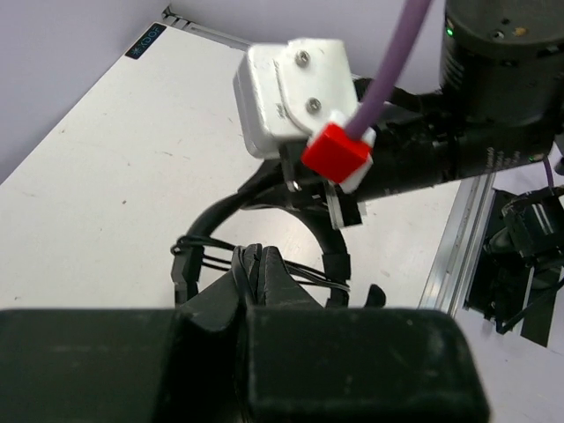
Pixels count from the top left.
Compute the depth of pixel (13,175) in camera coordinates.
(A) 1.503 m (B) 2.382 m (C) 0.599 m (D) 0.949 m
=> (C)
Which one is farther, camera-wise: pixel (480,365) or pixel (153,53)?
(A) pixel (480,365) (B) pixel (153,53)
=> (B)
Pixel (129,25) closer than 1 m to the lens?
(A) Yes (B) No
=> (A)
Please tell me the depth of pixel (282,85) as seen from the camera.
(A) 0.132 m (B) 0.197 m
=> (A)
What is the depth value of pixel (517,32)?
(A) 0.121 m (B) 0.066 m
=> (A)
